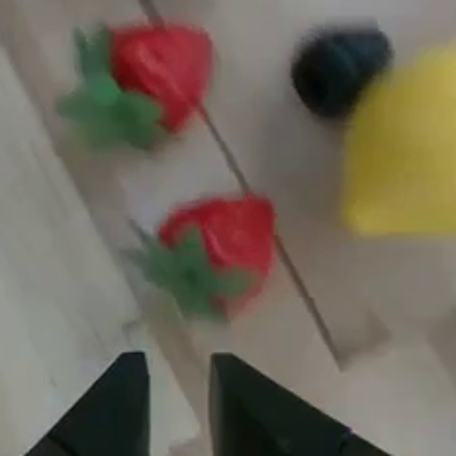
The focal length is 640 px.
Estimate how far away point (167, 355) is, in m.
0.192
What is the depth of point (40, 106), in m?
0.197
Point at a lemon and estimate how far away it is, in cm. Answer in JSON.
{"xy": [455, 128], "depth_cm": 14.0}
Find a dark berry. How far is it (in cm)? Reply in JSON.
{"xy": [343, 65], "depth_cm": 16.0}
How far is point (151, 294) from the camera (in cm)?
19.2
